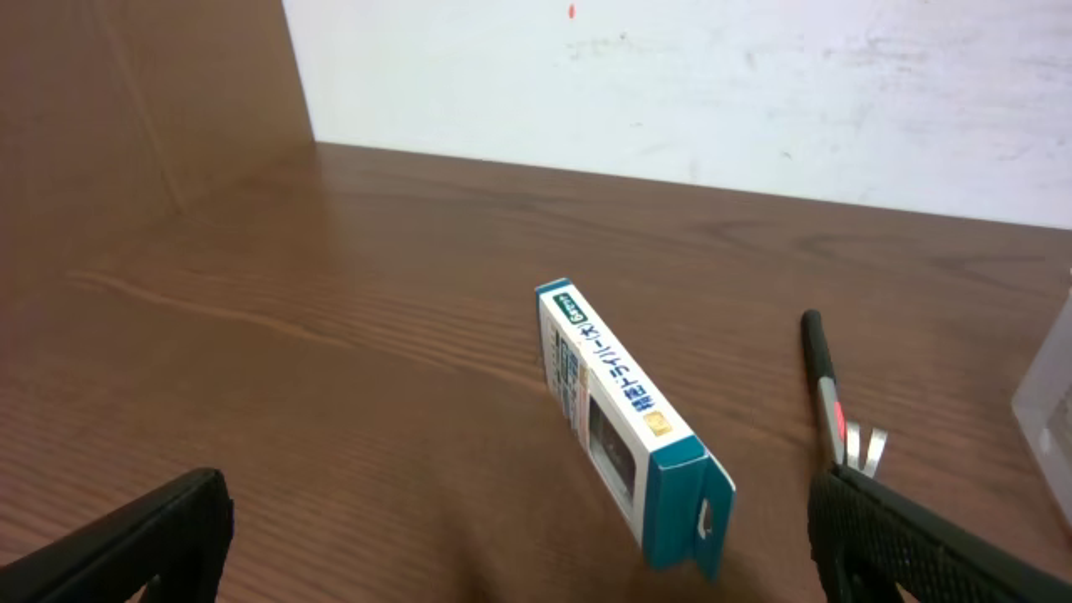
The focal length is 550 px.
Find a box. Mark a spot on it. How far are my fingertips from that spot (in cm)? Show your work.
Where the fingertips would meet: at (534, 494), depth ≈ 9.5 cm
Box: at (667, 479), depth ≈ 20.7 cm
Forward = object depth − fingertip depth = 20.7 − 9.5 = 11.2 cm
Right of the fingertips ≈ 5.0 cm
Down from the fingertips ≈ 3.4 cm
Distance = √(forward² + right² + down²) = √(11.2² + 5.0² + 3.4²) = 12.7 cm
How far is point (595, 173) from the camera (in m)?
0.63
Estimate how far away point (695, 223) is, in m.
0.53
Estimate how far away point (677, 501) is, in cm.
21.5
